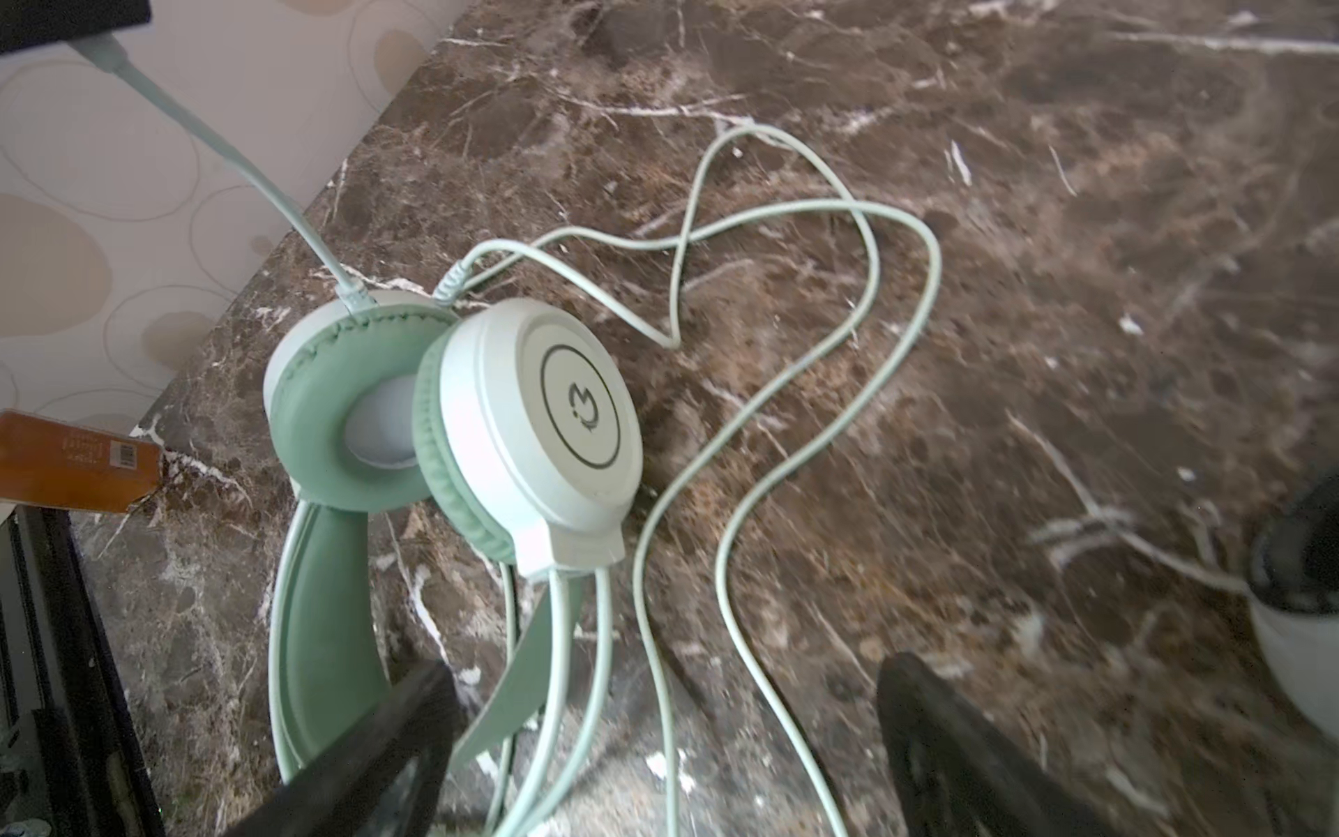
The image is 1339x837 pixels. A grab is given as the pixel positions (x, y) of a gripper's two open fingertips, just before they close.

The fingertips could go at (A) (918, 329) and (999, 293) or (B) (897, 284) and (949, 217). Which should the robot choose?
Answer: B

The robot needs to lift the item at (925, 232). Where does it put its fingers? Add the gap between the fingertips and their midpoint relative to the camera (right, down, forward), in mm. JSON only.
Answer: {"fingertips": [[871, 250], [911, 198]], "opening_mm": 32, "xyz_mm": [110, -86, 231]}

